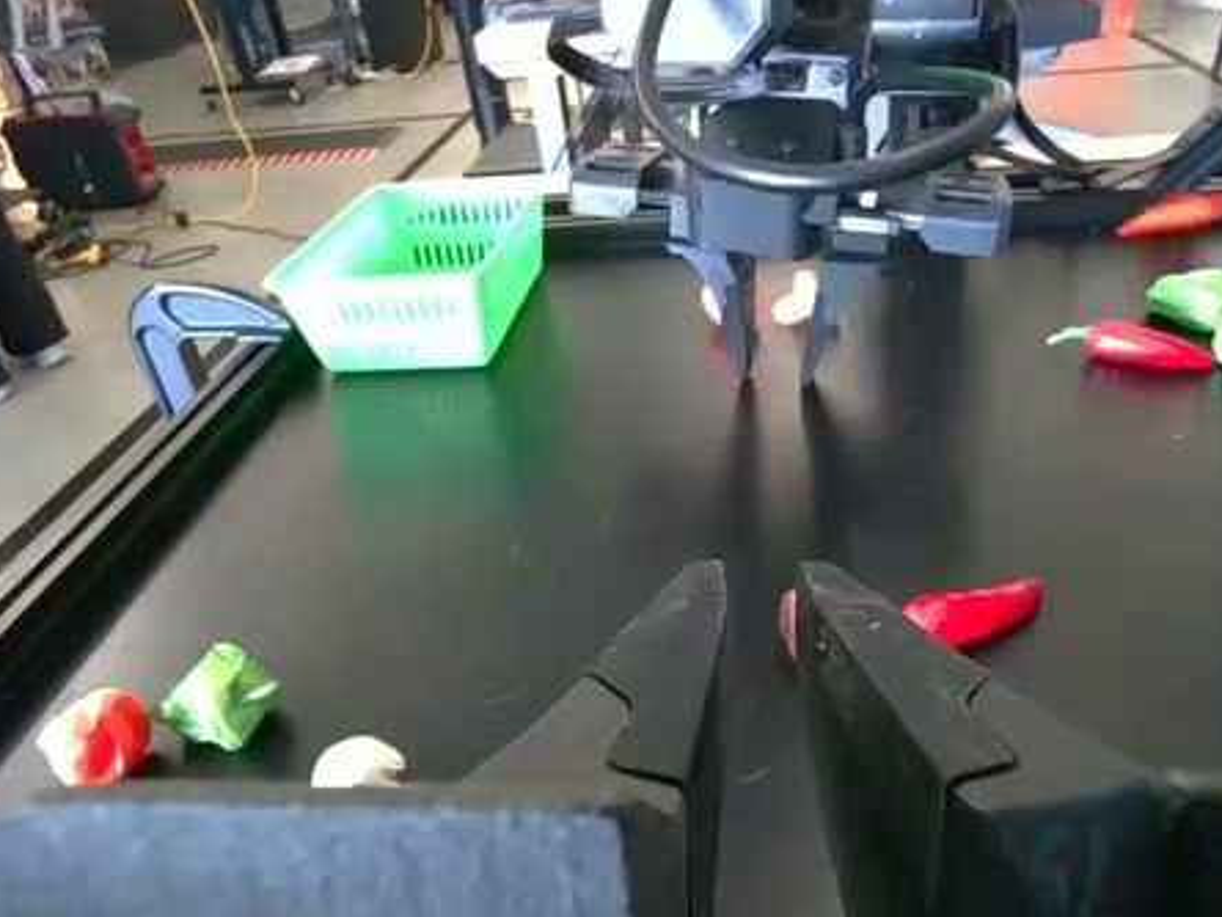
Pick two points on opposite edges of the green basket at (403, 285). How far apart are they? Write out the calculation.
Real span ≈ 14.1 cm
Edge pixels: (268, 276), (535, 276)
Span in pixels = 535 − 268 = 267 px
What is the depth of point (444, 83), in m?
4.965
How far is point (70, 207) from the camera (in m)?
3.602
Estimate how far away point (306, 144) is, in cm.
418.2
